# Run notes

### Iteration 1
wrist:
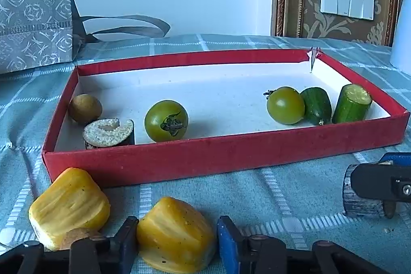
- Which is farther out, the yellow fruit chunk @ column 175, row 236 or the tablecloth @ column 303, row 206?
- The tablecloth

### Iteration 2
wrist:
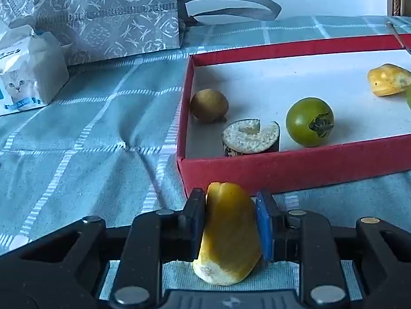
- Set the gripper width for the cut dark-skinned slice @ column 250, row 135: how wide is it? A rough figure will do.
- Approximately 3 centimetres
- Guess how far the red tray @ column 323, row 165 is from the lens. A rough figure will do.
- Approximately 19 centimetres
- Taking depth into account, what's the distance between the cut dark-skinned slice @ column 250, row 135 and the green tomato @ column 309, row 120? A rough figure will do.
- Approximately 5 centimetres

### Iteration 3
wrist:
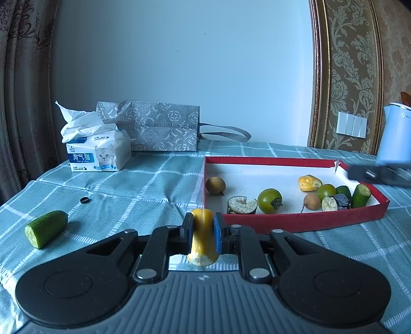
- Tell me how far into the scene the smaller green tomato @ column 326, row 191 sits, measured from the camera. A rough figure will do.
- Approximately 26 centimetres
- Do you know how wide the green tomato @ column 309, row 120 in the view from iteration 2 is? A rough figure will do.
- Approximately 3 centimetres
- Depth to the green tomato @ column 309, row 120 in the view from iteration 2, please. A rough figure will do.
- Approximately 22 centimetres
